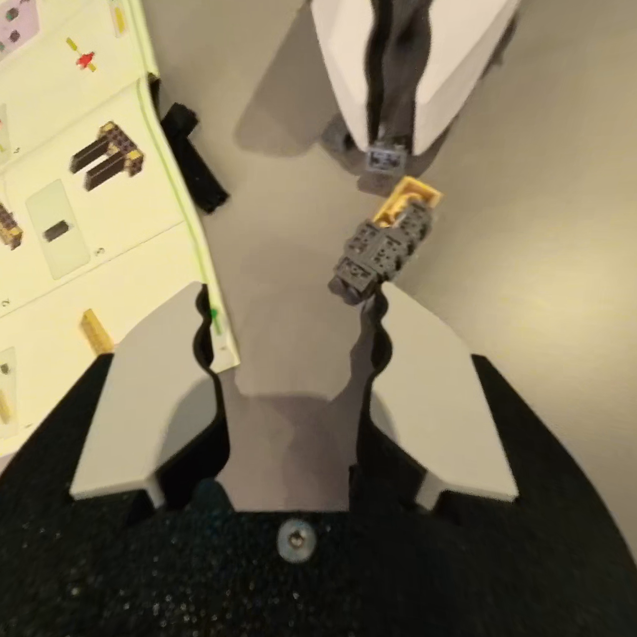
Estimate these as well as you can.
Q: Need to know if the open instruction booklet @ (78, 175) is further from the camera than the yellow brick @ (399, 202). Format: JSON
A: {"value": true}
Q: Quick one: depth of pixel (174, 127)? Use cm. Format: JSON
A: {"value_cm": 18.4}
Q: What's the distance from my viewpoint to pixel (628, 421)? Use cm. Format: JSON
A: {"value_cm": 12.3}
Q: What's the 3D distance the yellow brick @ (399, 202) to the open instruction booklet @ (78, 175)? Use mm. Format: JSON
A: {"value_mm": 186}
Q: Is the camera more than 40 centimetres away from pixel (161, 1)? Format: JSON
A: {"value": false}
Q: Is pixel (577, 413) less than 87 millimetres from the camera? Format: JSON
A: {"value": false}
